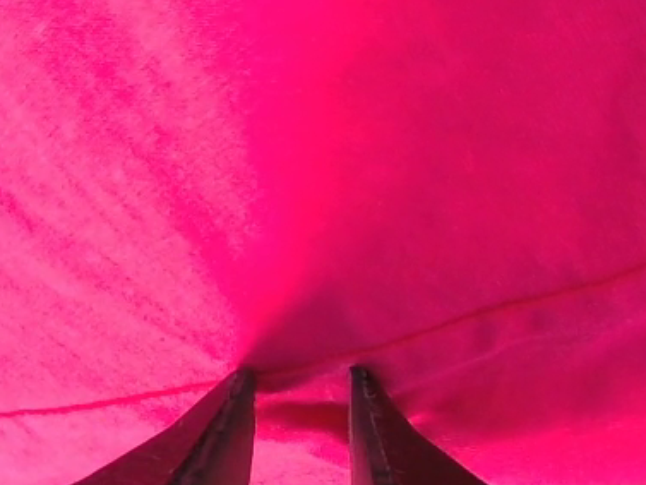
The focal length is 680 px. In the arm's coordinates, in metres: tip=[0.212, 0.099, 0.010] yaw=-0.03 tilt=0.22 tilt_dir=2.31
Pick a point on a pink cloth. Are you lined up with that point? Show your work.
Pink cloth: pixel (514, 155)
Where the gripper would land: (301, 388)
Offset right in the image ≈ 0.036 m
Offset up in the image ≈ 0.059 m
Image right, in the arm's axes = (cos(yaw), sin(yaw)) = (cos(-0.03), sin(-0.03)) = (1.000, -0.030)
Image up, in the arm's axes = (-sin(yaw), cos(yaw)) = (0.030, 1.000)
Move = offset right · image right + offset up · image up = 0.036 · (1.000, -0.030) + 0.059 · (0.030, 1.000) = (0.038, 0.058) m
New position = tip + move = (0.212, 0.099) + (0.038, 0.058) = (0.250, 0.157) m
Length of the move = √(0.038² + 0.058²) = 0.069 m
Lined up (within 0.02 m)? 0.069 ≥ 0.02, so no
